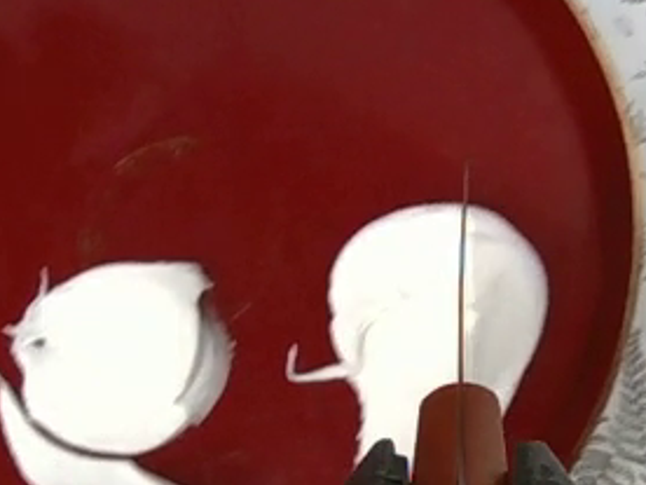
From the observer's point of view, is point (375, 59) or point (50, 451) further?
point (375, 59)

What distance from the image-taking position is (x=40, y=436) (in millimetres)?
332

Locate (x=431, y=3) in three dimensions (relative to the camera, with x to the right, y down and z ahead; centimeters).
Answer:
(4.0, -8.5, 36.9)

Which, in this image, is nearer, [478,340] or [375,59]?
[478,340]

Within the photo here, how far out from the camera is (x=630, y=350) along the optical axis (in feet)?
1.055

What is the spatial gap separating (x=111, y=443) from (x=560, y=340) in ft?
0.483

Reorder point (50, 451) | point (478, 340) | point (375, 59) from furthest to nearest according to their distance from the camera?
point (375, 59)
point (50, 451)
point (478, 340)

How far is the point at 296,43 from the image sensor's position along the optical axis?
371 mm

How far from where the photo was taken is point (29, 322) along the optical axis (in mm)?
346

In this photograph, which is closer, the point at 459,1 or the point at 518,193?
the point at 518,193

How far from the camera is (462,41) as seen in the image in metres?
0.362

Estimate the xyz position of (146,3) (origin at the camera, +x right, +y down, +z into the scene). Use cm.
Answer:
(-6.1, -8.4, 38.4)

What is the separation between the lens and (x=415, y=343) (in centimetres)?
31.1

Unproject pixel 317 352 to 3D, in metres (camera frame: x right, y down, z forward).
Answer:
(-0.001, 0.036, 0.332)

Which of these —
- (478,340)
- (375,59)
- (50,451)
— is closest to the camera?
(478,340)

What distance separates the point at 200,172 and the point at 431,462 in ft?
0.773

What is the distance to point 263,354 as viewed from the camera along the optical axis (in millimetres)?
335

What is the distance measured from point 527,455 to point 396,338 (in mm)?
182

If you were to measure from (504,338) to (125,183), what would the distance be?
0.468 feet

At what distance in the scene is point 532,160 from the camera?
34.4 cm

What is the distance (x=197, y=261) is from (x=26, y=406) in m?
0.072

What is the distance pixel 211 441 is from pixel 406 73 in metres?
0.143

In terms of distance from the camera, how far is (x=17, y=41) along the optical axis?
0.386 meters
